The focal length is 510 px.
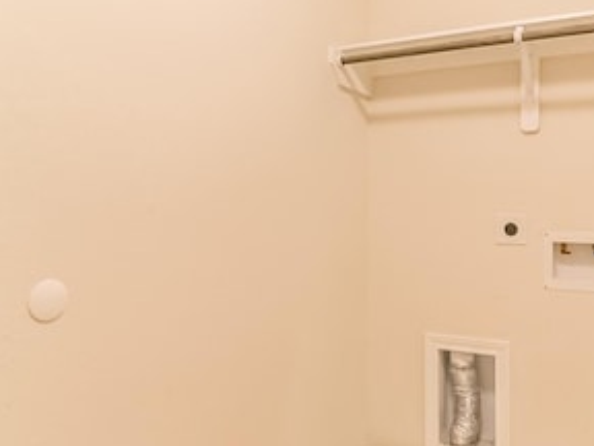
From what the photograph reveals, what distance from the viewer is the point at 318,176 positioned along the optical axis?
1.86m

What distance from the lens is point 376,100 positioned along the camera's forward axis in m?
2.13

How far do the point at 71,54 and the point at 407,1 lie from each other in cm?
149

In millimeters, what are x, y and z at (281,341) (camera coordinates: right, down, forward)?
(-32, 375, 1684)

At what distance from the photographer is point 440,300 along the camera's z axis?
2.03 meters

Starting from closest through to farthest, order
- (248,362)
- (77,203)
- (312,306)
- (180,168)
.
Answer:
(77,203) < (180,168) < (248,362) < (312,306)

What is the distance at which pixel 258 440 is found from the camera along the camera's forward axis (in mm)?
1603

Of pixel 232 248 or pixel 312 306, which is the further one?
pixel 312 306

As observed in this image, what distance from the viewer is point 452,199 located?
198 cm

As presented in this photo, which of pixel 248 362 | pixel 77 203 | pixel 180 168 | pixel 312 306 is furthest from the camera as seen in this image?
pixel 312 306

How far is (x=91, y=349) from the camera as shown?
1.14 m

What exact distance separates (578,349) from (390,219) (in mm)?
861

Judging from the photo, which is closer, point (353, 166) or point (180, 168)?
point (180, 168)

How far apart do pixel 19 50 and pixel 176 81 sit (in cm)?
37

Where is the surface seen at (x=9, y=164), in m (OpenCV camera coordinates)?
(-0.50, -0.11, 0.99)

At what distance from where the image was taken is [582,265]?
1.76 metres

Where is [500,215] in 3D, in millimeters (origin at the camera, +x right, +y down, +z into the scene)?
(793, -30, 1883)

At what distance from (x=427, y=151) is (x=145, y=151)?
1202 mm

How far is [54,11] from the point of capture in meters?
1.04

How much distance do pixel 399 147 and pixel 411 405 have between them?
3.50 feet

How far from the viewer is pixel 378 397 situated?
2.18 metres

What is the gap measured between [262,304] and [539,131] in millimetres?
1172

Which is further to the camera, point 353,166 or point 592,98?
point 353,166
